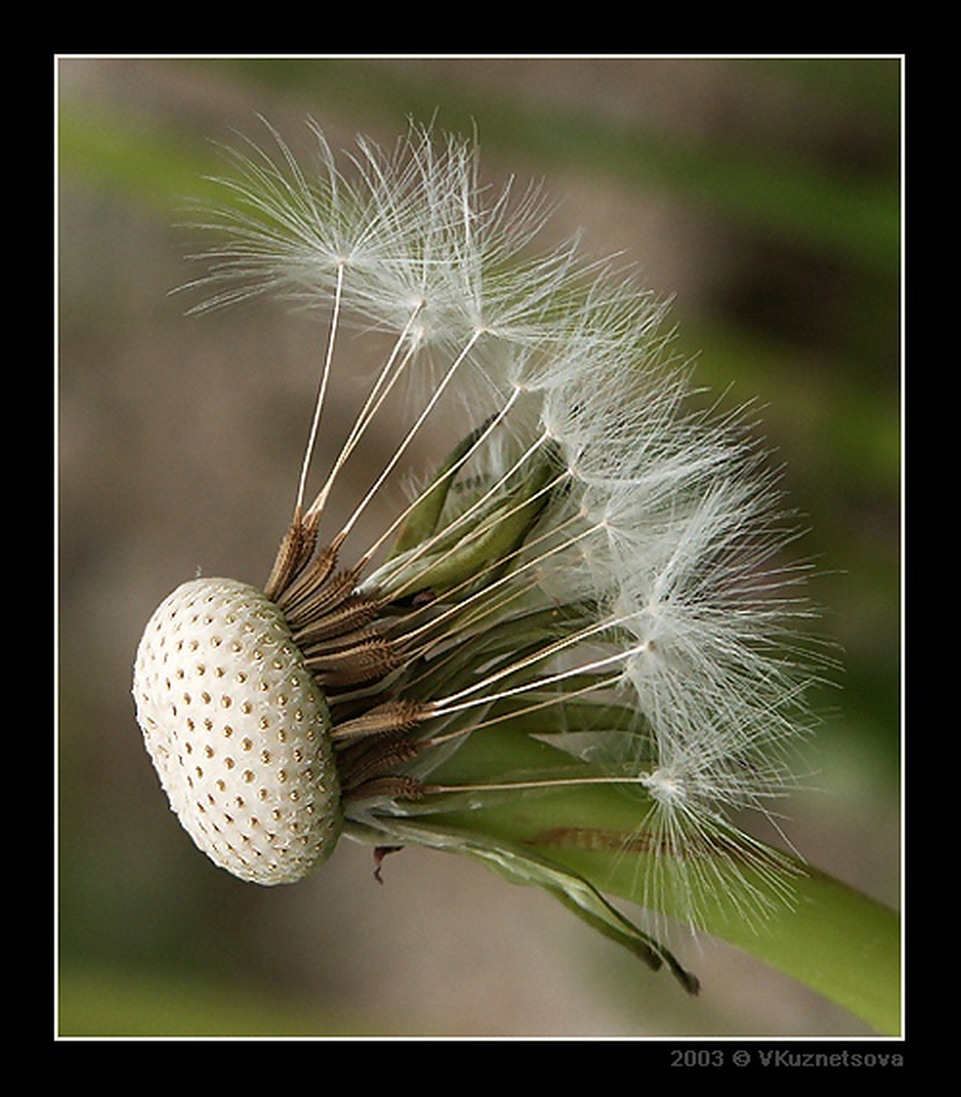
camera range to the dimpled white dome	6.7 centimetres.
camera range to pixel (219, 778)	6.8 centimetres.
camera range to the curved green stalk	7.4 centimetres.
camera range to the green sepal located at (546, 881)	7.0 centimetres.
camera range to pixel (840, 707)	10.8 centimetres.
